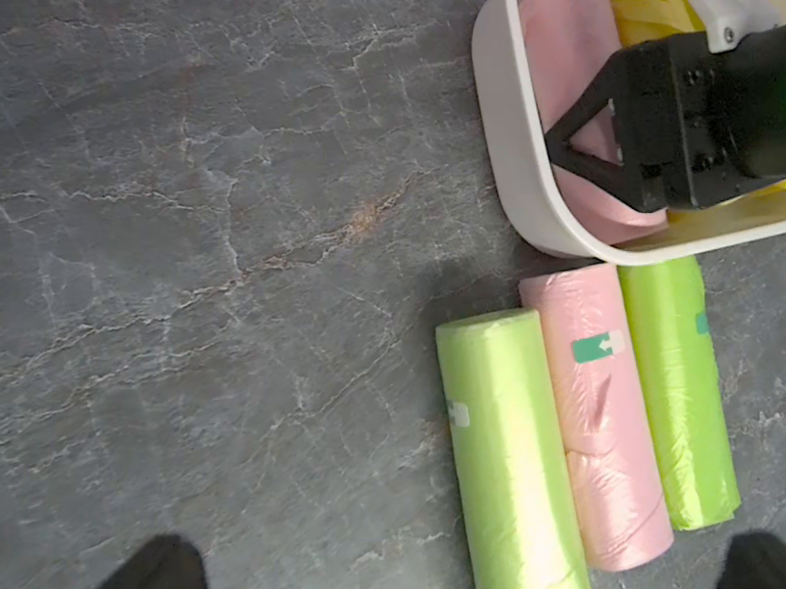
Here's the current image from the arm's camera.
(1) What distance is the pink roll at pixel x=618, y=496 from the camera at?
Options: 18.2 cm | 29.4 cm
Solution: 29.4 cm
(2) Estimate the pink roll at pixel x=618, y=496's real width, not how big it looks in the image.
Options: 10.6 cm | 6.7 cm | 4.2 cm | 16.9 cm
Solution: 4.2 cm
